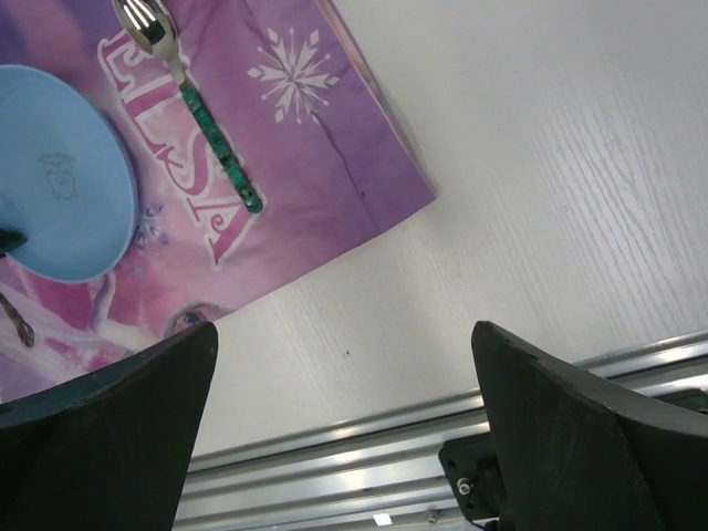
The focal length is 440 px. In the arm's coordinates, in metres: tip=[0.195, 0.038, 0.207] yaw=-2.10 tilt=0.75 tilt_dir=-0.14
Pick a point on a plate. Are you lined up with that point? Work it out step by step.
Plate: at (54, 177)
Going straight down, the gripper lands at: (431, 250)
Error right in the picture ~ -0.371 m
Error up in the picture ~ 0.053 m
Picture right, in the arm's axes = (cos(yaw), sin(yaw)) = (cos(-2.10), sin(-2.10)) = (-0.505, -0.863)
Picture up, in the arm's axes = (-sin(yaw), cos(yaw)) = (0.863, -0.505)
Move = error right * picture right + error up * picture up = -0.371 * (-0.505, -0.863) + 0.053 * (0.863, -0.505) = (0.233, 0.293) m
Goal = tip + move = (0.195, 0.038) + (0.233, 0.293) = (0.428, 0.331) m
Distance to move = sqrt(0.233**2 + 0.293**2) = 0.374 m
Lined up (within 0.02 m)? 0.374 >= 0.02, so no
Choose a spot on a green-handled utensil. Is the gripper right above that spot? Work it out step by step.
Green-handled utensil: at (205, 116)
Going straight down, the gripper lands at: (431, 250)
Error right in the picture ~ -0.189 m
Error up in the picture ~ 0.103 m
Picture right, in the arm's axes = (cos(yaw), sin(yaw)) = (cos(-2.10), sin(-2.10)) = (-0.505, -0.863)
Picture up, in the arm's axes = (-sin(yaw), cos(yaw)) = (0.863, -0.505)
Move = error right * picture right + error up * picture up = -0.189 * (-0.505, -0.863) + 0.103 * (0.863, -0.505) = (0.184, 0.111) m
Goal = tip + move = (0.195, 0.038) + (0.184, 0.111) = (0.379, 0.149) m
Distance to move = sqrt(0.184**2 + 0.111**2) = 0.215 m
Lined up (within 0.02 m)? 0.215 >= 0.02, so no
